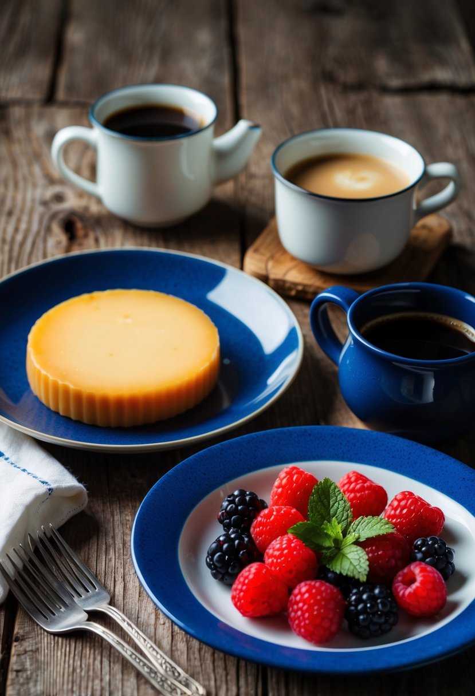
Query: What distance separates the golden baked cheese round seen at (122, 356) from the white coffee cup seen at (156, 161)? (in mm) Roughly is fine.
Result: 186 mm
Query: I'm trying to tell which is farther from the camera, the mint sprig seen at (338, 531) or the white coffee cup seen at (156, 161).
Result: The white coffee cup
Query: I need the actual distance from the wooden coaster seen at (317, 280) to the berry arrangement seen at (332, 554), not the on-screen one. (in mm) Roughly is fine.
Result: 272 mm
